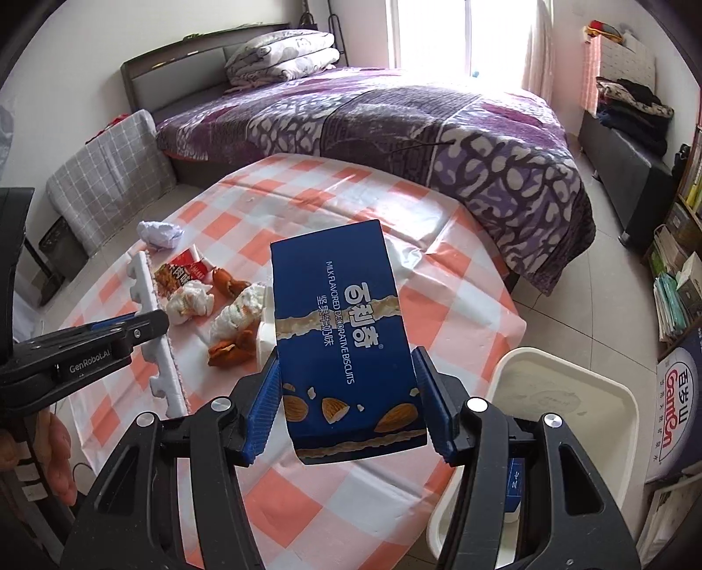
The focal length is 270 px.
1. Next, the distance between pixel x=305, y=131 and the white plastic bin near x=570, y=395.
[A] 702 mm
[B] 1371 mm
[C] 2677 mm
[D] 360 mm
[A]
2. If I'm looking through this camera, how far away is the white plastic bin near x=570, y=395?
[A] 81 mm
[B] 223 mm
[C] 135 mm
[B]
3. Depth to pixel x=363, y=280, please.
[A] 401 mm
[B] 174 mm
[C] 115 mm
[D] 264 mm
[C]
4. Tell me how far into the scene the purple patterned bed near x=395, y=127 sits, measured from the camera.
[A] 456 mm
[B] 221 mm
[A]
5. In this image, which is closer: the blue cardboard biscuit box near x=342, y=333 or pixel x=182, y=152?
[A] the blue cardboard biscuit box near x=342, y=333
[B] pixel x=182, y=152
[A]
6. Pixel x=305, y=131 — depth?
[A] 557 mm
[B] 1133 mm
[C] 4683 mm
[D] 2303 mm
[A]
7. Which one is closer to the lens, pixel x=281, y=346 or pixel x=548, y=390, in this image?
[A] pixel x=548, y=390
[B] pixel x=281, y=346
[B]
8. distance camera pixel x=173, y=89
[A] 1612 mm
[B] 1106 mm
[B]
